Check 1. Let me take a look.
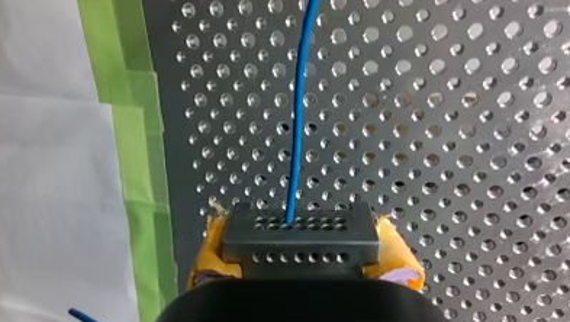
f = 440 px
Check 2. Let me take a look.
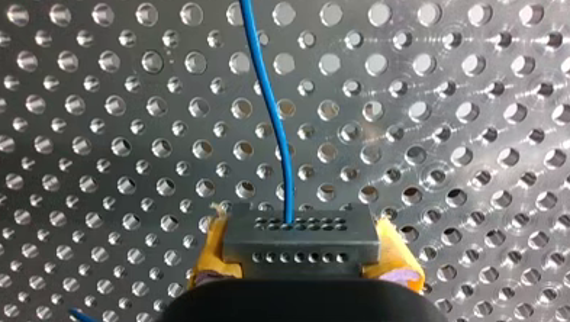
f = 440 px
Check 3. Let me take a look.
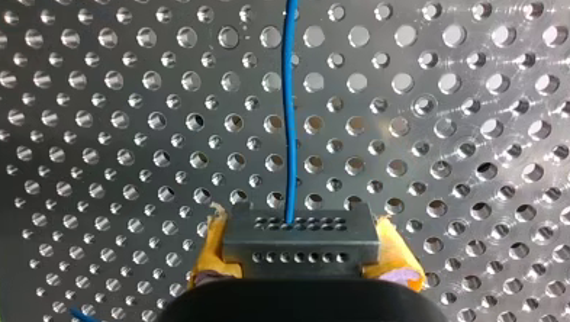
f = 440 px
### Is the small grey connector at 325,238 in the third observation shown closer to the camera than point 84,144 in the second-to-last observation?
yep

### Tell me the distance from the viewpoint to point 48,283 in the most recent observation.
around 26.9 centimeters

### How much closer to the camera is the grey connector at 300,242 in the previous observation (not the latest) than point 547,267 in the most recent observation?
9.8 centimeters

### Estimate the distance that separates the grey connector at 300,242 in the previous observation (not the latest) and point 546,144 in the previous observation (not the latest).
around 13.9 centimeters

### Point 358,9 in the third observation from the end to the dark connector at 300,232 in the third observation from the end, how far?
around 19.1 centimeters

